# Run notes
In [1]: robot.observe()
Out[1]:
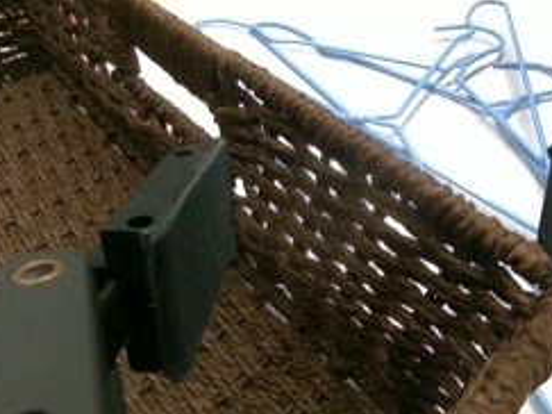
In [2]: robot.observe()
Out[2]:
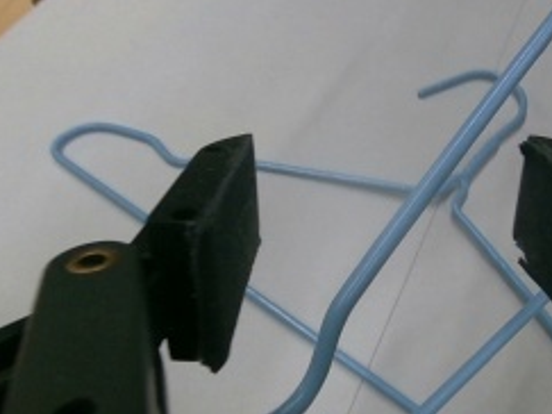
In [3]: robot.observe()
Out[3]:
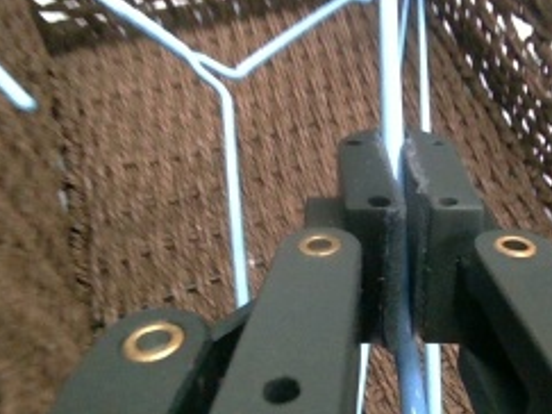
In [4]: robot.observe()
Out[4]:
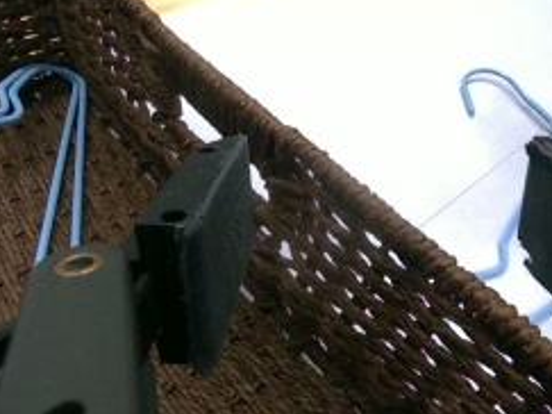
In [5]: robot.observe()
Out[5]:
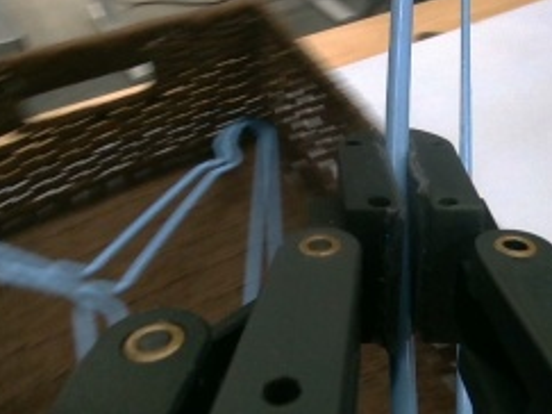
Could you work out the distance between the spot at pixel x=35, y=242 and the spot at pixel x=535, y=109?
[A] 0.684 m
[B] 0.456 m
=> [B] 0.456 m
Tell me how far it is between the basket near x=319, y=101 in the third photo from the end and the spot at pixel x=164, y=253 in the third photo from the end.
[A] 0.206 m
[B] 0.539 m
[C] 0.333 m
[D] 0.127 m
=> [D] 0.127 m
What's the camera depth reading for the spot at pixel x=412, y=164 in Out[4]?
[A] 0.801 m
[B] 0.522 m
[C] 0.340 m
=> [C] 0.340 m
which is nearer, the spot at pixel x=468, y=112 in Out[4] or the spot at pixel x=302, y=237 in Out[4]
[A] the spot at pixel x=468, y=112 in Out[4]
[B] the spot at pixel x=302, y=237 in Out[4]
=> [B] the spot at pixel x=302, y=237 in Out[4]
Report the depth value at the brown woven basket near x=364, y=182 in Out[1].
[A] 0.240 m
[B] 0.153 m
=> [B] 0.153 m
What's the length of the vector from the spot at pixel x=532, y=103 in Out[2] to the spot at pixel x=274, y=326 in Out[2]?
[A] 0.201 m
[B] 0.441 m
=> [A] 0.201 m
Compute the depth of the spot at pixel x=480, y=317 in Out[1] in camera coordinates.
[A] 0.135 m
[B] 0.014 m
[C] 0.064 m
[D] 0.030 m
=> [A] 0.135 m
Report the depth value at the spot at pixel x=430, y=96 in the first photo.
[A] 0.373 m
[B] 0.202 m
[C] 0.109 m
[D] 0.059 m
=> [A] 0.373 m
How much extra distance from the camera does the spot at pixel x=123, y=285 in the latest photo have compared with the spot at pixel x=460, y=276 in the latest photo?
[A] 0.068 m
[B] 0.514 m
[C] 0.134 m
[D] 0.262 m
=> [D] 0.262 m
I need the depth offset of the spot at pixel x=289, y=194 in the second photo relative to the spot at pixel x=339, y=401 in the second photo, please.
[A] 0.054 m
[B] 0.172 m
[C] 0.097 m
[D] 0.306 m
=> [A] 0.054 m
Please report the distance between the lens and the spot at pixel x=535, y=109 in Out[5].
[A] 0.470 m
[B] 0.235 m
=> [A] 0.470 m
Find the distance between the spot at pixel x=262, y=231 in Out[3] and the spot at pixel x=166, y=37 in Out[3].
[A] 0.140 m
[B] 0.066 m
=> [A] 0.140 m
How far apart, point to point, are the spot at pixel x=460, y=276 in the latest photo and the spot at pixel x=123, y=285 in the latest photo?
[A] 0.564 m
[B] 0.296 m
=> [B] 0.296 m
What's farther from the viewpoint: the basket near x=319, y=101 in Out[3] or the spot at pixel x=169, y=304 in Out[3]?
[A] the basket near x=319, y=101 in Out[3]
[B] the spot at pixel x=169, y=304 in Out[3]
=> [A] the basket near x=319, y=101 in Out[3]
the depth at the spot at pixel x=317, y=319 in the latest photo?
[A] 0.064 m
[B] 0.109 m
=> [A] 0.064 m
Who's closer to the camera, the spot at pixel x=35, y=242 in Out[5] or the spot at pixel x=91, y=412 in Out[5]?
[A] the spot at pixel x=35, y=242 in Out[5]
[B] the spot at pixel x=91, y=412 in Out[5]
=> [B] the spot at pixel x=91, y=412 in Out[5]
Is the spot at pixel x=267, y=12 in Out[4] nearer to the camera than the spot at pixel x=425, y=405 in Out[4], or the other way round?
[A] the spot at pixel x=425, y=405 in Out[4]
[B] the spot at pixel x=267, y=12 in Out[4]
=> [A] the spot at pixel x=425, y=405 in Out[4]
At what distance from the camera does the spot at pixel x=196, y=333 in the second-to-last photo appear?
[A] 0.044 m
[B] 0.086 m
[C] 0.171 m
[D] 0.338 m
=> [B] 0.086 m
